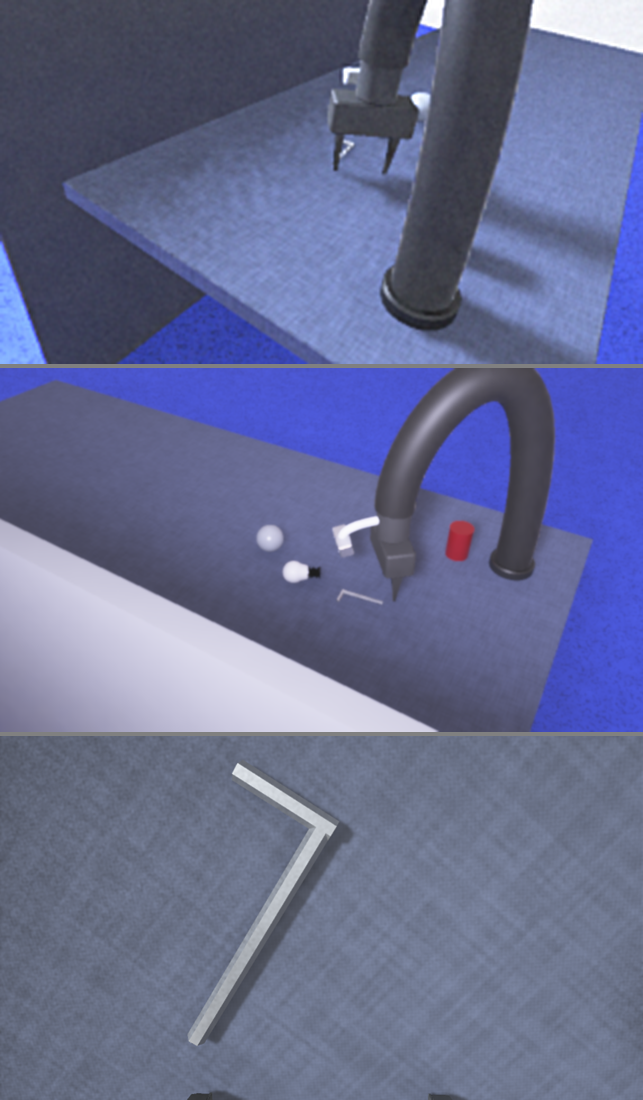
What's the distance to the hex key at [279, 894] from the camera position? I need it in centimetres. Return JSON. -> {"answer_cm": 10.9}
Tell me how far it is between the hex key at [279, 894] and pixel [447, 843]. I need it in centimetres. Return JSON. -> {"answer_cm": 5.2}
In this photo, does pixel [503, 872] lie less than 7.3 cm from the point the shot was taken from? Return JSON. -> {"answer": false}
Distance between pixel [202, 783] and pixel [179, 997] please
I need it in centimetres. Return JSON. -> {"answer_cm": 6.8}
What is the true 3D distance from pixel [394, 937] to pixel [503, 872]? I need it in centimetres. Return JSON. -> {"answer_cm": 3.7}
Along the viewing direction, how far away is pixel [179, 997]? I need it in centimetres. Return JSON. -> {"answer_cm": 12.4}
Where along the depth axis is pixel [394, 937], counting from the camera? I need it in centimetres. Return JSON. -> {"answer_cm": 11.7}
